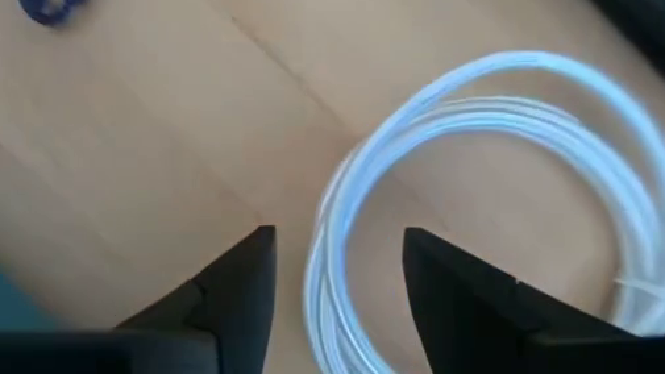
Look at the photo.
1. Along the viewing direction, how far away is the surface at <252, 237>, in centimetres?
9.6
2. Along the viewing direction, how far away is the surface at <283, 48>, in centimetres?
15.6
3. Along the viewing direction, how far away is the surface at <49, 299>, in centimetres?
15.9
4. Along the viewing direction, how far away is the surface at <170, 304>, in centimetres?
6.4
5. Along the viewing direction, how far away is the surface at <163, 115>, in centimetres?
15.5
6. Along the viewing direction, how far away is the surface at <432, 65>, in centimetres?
16.1
